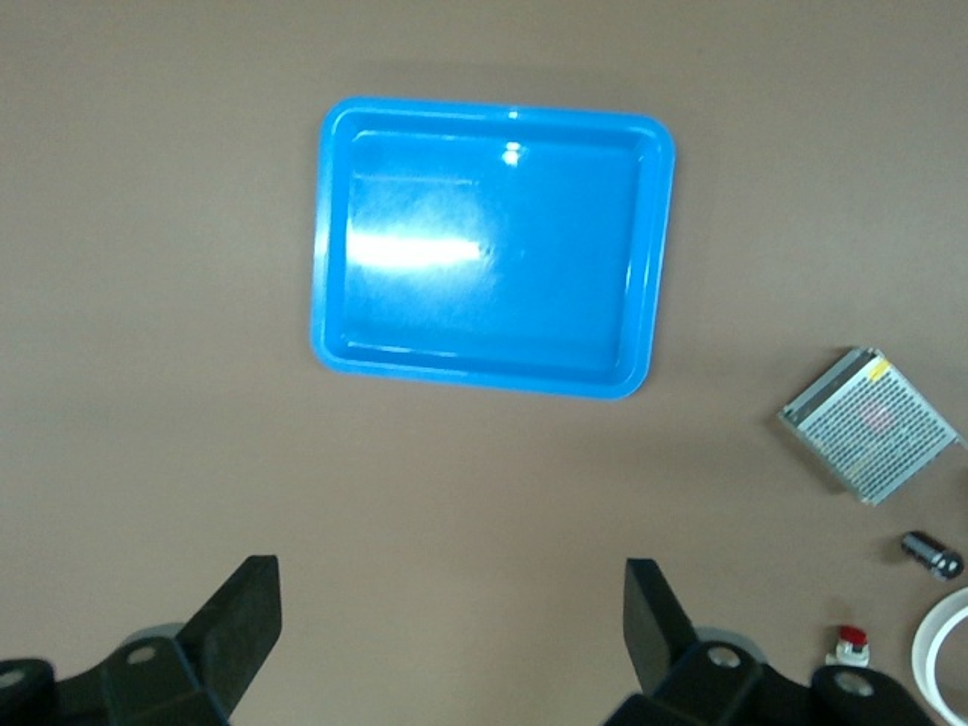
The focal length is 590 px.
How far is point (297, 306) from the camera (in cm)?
60.6
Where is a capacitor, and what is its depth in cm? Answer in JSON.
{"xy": [935, 555], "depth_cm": 54.6}
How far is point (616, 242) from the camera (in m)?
0.572
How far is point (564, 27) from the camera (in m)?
0.549
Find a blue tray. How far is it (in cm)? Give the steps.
Position in the image: (492, 235)
Opposite edges: (317, 228), (662, 260)
Size in the image = sqrt((662 - 317)**2 + (260 - 228)**2) = 346 px
Actual size ~ 33.2 cm
Distance = focal length * actual size / size in the image = 590 * 33.2 / 346 = 56.6 cm
